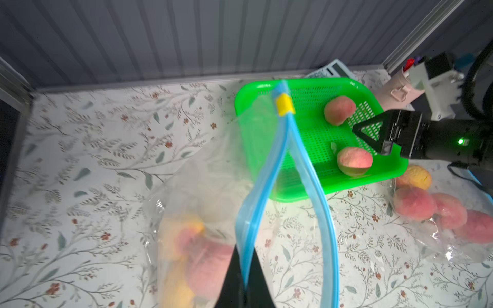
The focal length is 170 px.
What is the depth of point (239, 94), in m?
0.38
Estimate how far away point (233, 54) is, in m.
0.49
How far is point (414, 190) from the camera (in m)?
0.40
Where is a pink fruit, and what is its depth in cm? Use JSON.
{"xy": [415, 205], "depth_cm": 38.8}
